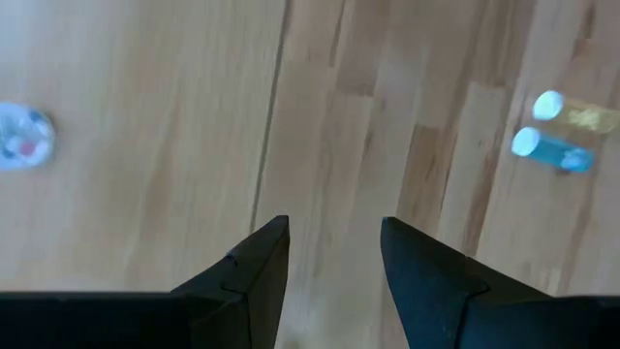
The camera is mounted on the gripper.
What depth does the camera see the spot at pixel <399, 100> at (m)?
Approx. 0.304 meters.
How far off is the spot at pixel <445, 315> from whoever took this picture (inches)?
Approx. 2.7 inches.
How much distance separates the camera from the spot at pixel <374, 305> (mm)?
Approx. 326 millimeters.
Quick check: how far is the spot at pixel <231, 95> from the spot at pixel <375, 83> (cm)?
Approx. 14.2 centimeters.
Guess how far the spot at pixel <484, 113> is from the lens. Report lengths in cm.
Approx. 30.1 centimeters.
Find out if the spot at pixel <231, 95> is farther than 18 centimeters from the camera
Yes.
